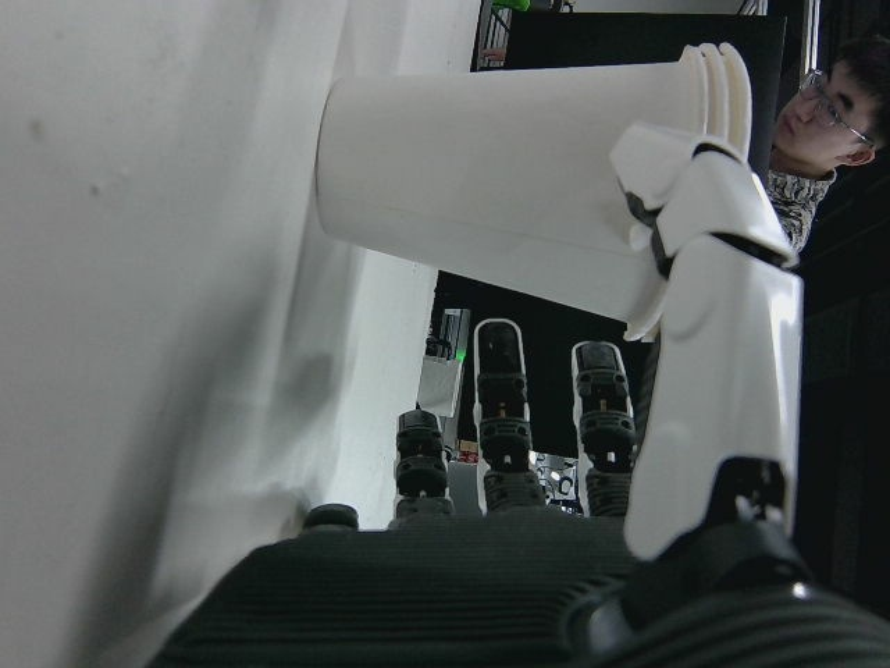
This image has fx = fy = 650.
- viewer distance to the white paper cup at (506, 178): 17.8 cm
